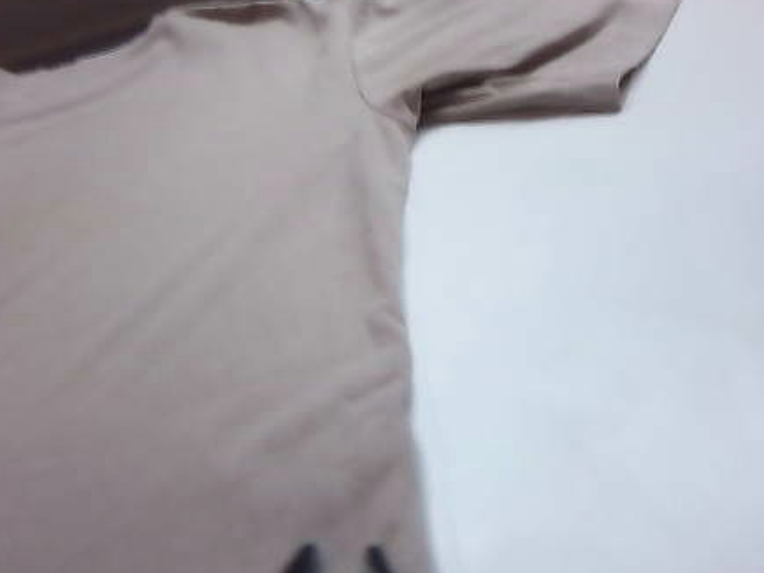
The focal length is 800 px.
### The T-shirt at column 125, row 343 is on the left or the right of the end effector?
left

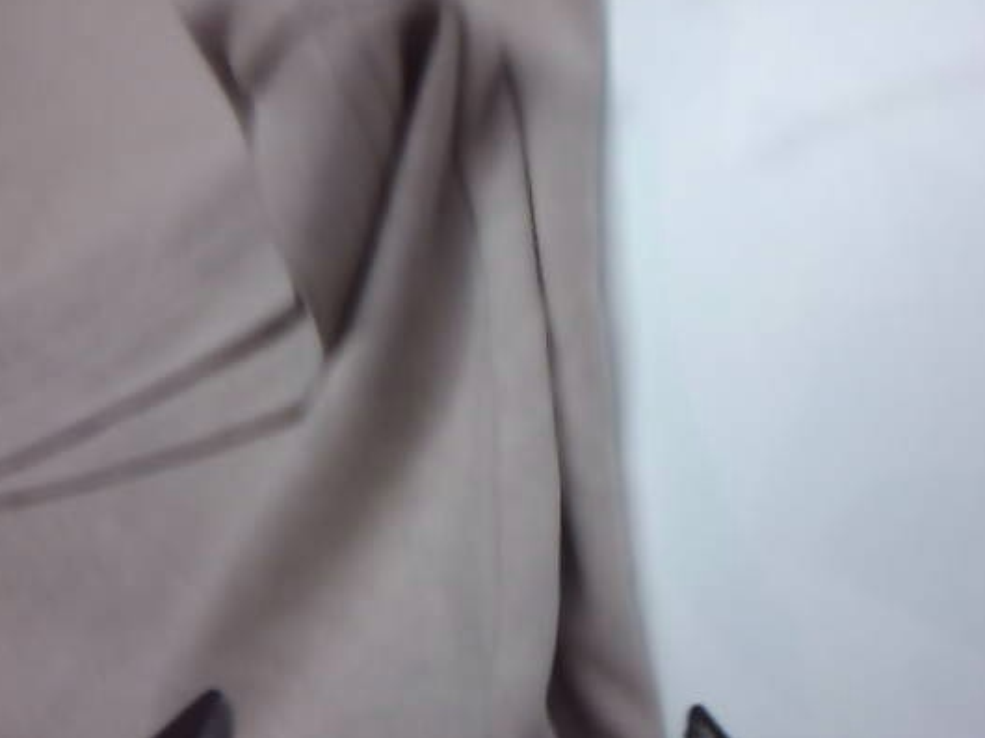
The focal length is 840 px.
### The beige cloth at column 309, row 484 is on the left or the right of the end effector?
left

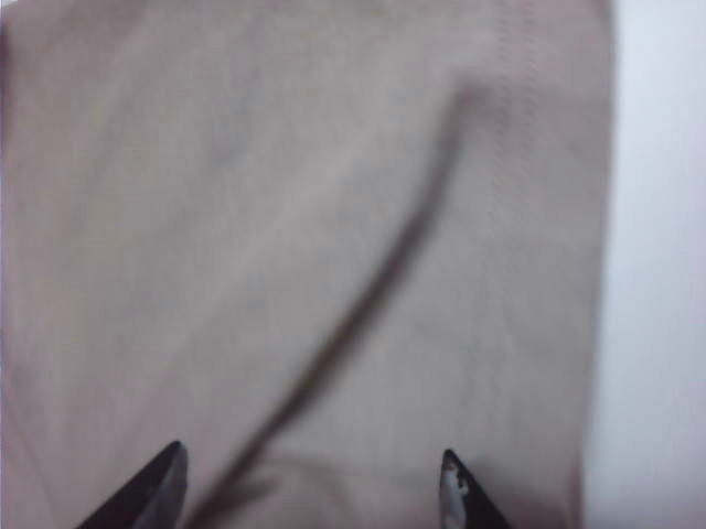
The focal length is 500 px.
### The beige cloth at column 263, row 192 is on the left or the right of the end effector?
left

